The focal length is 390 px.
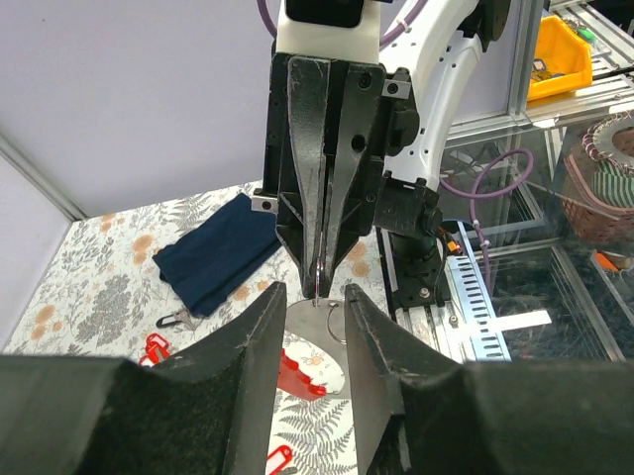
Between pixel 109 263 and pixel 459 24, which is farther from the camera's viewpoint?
pixel 109 263

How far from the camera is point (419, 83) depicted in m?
0.373

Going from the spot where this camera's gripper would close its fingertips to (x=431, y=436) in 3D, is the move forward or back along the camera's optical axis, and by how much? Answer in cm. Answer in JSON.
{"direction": "back", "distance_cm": 10.3}

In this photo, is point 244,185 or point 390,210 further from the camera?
point 244,185

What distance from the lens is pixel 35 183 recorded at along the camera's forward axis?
854 mm

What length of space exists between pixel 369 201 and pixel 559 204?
19.64 inches

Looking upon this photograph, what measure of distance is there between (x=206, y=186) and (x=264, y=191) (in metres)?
0.697

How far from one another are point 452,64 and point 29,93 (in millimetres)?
760

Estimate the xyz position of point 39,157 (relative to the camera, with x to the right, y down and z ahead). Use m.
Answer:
(-0.610, -0.185, 0.829)

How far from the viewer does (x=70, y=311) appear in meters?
0.721

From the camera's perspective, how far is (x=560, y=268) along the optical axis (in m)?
0.528

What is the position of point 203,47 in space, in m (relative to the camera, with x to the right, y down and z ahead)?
(-0.203, -0.342, 0.670)

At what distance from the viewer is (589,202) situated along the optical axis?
1.905ft

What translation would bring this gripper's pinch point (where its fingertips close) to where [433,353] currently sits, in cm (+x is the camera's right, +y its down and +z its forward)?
(2.8, 0.5, -6.7)

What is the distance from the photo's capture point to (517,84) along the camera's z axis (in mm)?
711

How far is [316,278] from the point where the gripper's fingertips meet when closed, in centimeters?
2.5

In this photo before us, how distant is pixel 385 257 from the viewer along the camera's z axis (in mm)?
611

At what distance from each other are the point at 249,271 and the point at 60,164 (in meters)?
0.537

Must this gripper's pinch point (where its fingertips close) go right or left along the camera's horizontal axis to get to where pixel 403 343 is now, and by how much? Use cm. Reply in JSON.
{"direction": "right", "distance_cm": 2.3}

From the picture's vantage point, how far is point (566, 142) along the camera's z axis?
674 millimetres

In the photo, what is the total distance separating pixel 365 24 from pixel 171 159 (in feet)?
2.420

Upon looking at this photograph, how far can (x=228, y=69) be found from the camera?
700 millimetres

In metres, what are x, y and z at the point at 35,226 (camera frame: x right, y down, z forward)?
(-0.627, -0.037, 0.840)

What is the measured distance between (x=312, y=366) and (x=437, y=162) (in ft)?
1.042

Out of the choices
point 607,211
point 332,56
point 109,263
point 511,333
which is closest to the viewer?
point 332,56

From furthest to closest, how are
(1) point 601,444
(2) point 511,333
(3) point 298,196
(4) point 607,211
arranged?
(4) point 607,211
(2) point 511,333
(3) point 298,196
(1) point 601,444
